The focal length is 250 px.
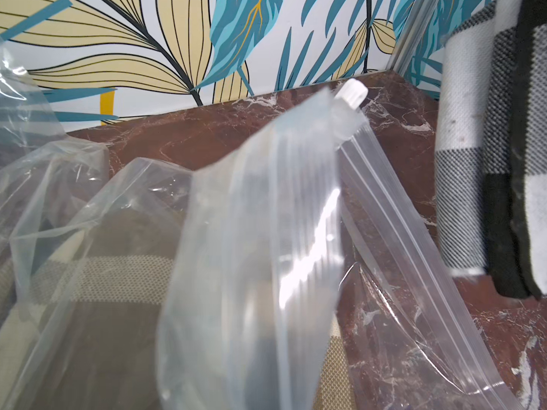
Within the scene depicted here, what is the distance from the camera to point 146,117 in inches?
16.16

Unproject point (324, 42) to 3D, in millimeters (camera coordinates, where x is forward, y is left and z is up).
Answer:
(535, -107, 320)

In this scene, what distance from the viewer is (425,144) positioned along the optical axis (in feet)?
1.559

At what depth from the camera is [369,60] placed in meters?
0.636

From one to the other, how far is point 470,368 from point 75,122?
587 mm

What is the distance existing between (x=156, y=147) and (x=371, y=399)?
384 mm

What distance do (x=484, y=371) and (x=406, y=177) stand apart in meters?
0.250

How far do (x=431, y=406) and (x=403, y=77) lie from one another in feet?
2.330

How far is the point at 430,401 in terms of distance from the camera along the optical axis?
0.235 m

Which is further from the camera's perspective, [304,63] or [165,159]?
[304,63]

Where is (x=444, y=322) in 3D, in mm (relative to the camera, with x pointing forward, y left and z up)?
(281, -185, -119)

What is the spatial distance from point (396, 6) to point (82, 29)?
61.3 centimetres

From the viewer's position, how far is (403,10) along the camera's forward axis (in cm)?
58.5

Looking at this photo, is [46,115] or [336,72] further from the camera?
[336,72]

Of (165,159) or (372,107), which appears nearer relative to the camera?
(165,159)

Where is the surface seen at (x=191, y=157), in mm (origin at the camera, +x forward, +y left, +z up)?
(373, 121, 66)

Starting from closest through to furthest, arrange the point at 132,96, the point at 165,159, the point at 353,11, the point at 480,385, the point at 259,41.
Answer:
the point at 480,385
the point at 165,159
the point at 132,96
the point at 259,41
the point at 353,11

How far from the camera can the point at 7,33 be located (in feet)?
0.959

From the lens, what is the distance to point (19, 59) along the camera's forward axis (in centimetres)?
31.2

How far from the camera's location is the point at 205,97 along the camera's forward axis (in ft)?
1.566

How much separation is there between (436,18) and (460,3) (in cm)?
5.1

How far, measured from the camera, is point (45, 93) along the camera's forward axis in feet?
1.141

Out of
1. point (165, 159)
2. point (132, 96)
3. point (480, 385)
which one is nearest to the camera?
point (480, 385)
